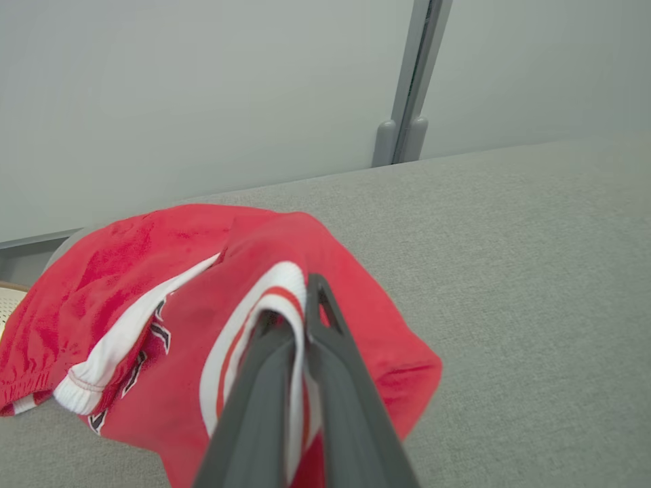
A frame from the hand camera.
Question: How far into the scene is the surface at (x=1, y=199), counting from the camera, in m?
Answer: Approx. 0.621m

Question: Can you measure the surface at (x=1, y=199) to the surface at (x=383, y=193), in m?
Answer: Approx. 0.756m

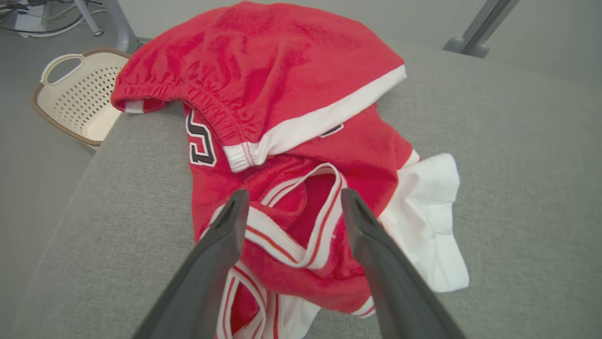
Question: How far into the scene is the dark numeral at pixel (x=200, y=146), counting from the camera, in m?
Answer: Approx. 0.188m

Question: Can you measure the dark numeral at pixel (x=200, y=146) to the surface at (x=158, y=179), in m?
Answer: Approx. 0.050m

